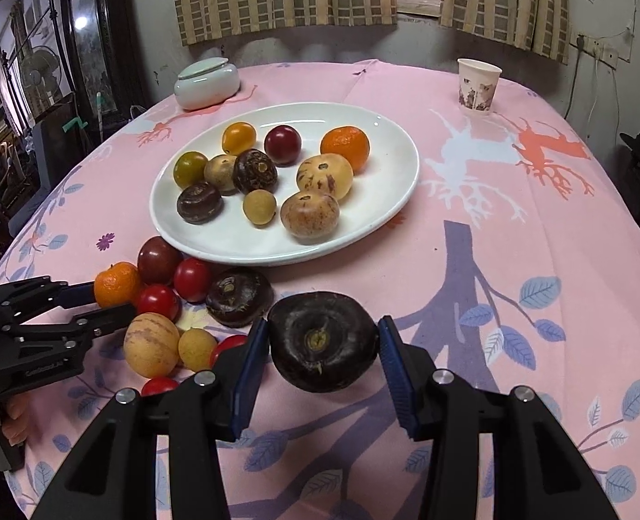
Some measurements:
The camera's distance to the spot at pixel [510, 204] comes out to 22 centimetres.
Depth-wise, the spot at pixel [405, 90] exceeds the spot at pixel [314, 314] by 29 centimetres.
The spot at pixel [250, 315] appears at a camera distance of 17 centimetres.
